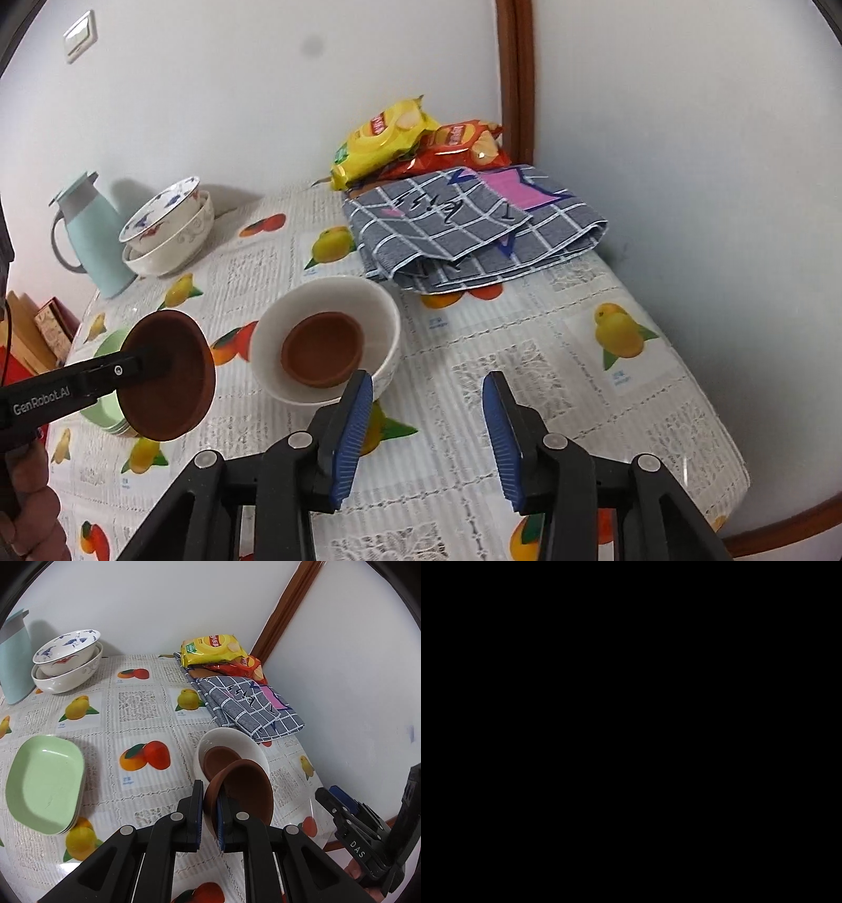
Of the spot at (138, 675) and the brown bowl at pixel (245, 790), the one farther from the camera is the spot at (138, 675).
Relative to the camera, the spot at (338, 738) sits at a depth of 40.3 cm.
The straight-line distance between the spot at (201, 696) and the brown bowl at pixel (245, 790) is 27.6 cm.
